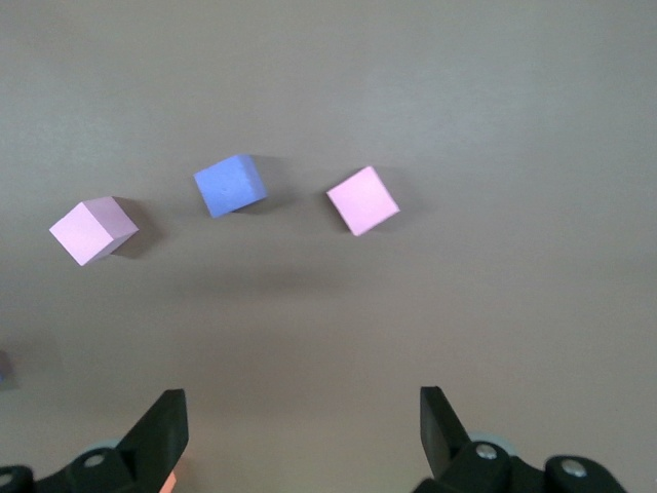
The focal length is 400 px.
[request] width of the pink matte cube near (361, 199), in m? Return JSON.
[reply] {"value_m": 0.058}
